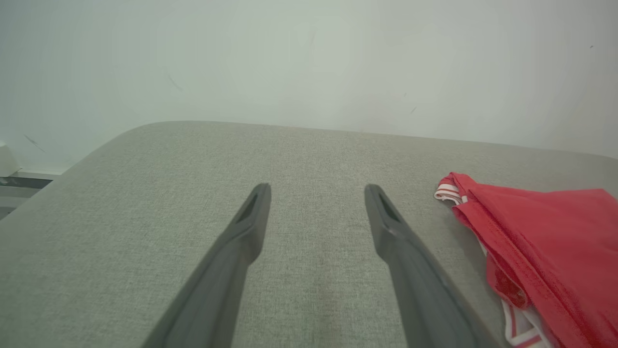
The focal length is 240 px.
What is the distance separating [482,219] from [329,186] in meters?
0.148

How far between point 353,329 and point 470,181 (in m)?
0.210

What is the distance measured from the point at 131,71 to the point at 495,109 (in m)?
0.887

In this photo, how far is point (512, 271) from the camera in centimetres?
16.8

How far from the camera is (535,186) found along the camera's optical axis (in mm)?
302

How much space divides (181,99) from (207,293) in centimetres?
62.6

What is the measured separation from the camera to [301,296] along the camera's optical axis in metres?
0.171

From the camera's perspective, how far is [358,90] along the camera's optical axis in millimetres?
558

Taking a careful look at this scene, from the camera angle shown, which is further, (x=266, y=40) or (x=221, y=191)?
(x=266, y=40)

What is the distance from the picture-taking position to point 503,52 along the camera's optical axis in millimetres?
508

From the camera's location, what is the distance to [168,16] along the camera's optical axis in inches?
18.57

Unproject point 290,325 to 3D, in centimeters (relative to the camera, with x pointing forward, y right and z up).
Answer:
(15.7, -1.3, -9.5)

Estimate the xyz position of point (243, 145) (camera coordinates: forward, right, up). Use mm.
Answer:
(345, -97, 56)

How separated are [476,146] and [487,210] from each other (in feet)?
0.803

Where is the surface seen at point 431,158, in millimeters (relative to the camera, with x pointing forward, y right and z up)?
(347, 181, 38)

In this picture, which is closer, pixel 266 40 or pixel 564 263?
pixel 564 263

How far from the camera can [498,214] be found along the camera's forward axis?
8.25 inches

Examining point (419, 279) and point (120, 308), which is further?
point (120, 308)

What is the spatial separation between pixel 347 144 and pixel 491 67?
44.1 centimetres

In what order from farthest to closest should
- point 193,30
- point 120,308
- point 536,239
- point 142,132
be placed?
point 193,30, point 142,132, point 536,239, point 120,308

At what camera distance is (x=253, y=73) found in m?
0.536

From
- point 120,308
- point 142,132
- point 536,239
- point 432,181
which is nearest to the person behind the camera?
point 120,308

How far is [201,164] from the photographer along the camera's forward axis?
0.300 m
